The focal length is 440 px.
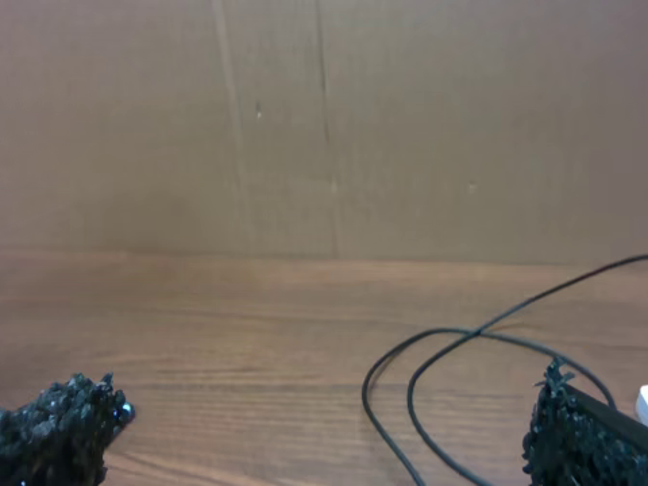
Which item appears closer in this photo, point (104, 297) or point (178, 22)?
point (178, 22)

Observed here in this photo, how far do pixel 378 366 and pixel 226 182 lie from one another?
0.381 metres

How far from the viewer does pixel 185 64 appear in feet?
2.036

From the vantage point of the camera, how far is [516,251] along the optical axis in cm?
61.1

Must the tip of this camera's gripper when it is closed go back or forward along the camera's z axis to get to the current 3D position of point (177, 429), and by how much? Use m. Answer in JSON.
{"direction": "forward", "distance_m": 0.308}

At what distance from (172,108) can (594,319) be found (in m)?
0.628

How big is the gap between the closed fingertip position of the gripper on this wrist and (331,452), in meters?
0.306

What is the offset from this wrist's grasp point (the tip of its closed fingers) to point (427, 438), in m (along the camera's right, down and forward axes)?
(0.087, 0.129, 0.272)

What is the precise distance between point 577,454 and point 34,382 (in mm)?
557

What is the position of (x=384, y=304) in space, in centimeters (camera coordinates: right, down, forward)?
(7.7, 7.8, 55.9)

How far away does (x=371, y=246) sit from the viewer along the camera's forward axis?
2.179ft

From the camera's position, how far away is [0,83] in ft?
2.336

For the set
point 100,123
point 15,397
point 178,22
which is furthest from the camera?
point 100,123

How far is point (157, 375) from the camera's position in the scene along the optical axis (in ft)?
1.556

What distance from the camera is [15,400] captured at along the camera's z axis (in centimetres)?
46.0

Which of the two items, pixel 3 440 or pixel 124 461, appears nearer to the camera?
pixel 3 440

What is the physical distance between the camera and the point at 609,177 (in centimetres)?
54.3

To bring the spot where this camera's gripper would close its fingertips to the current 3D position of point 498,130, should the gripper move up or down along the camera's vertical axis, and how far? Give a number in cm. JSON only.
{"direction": "up", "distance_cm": 17.8}

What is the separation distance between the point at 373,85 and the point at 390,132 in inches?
2.58

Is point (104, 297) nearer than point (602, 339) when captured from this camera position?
No

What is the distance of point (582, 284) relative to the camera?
0.557 metres

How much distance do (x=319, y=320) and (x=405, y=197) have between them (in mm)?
215

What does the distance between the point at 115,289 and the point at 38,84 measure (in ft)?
1.167

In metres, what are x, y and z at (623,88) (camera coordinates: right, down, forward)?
(0.347, -0.180, 0.501)

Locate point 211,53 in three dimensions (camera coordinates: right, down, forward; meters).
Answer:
(-0.156, -0.264, 0.605)

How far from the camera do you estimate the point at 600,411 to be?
7.6 centimetres

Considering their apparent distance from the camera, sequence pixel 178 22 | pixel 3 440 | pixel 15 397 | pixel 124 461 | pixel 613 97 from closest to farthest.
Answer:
pixel 3 440
pixel 124 461
pixel 15 397
pixel 613 97
pixel 178 22
